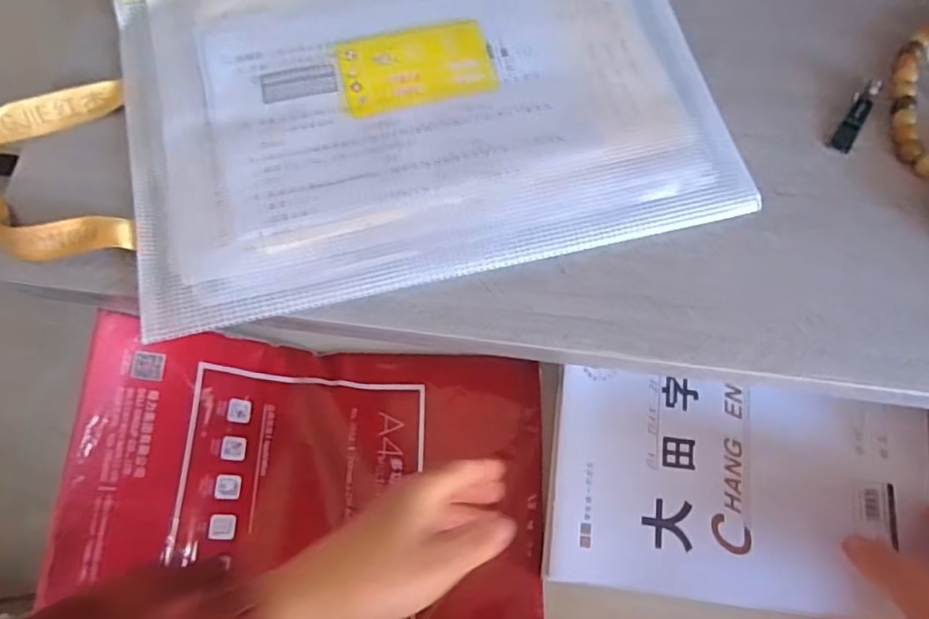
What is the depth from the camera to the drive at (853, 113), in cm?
34.5
